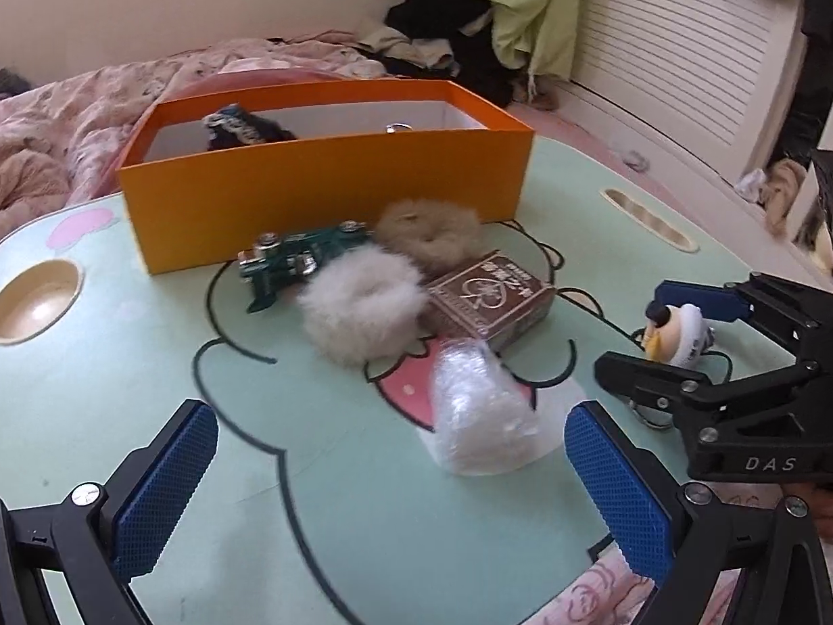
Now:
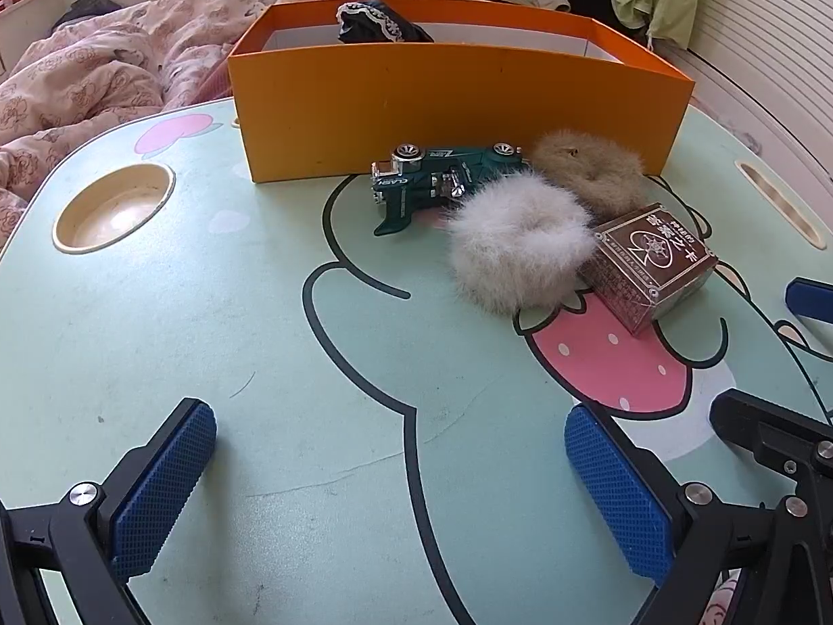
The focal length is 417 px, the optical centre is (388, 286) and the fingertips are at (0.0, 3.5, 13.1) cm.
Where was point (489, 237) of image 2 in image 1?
[329, 307]
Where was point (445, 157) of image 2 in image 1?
[299, 240]
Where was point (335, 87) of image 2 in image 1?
[206, 189]
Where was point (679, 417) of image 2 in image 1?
[521, 432]
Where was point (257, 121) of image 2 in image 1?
[146, 222]
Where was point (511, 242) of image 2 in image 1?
[347, 309]
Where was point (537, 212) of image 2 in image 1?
[372, 279]
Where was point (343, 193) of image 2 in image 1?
[222, 277]
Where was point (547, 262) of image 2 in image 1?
[379, 321]
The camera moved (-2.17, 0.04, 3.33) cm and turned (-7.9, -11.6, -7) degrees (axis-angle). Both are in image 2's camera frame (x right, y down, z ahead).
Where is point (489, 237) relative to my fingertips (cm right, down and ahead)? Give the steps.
Same point in image 1: (329, 307)
Lens distortion: small
With the camera's turn undone = (329, 307) rotated by (7.9, 11.6, 7) degrees = (415, 247)
Shift in x = 415 - 489 = -74 px
Pixels from centre = 415 - 388 = 27 px
Depth = (focal length * move right - pixels from centre * move ahead) / shift = (417 * (-2.17) - 27 * 3.33) / (-74) = (-904.89 - 89.91) / (-74) = -994.8 / (-74) = 13.4 cm
Right of the camera = (x - centre x) * depth / focal length = (489 - 388) * 13.4 / 417 = 3.2 cm
Down from the camera = (y - centre y) * depth / focal length = (237 - 286) * 13.4 / 417 = -1.6 cm
Offset = (right, down, depth) - fingertips = (3.2, -1.6, 13.4) - (0.0, 3.5, 13.1) = (3.2, -5.1, 0.3) cm
Between the fingers? no
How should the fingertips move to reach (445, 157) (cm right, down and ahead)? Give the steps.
Same point in image 1: (299, 240)
Lens distortion: too large to triangulate
Depth by eye ≈ 15.9 cm
Right of the camera ≈ 2.3 cm
Down from the camera ≈ -5.1 cm
Offset = (right, down, depth) - fingertips = (2.3, -5.1, 15.9) - (0.0, 3.5, 13.1) = (2.3, -8.6, 2.8) cm
Between the fingers? no
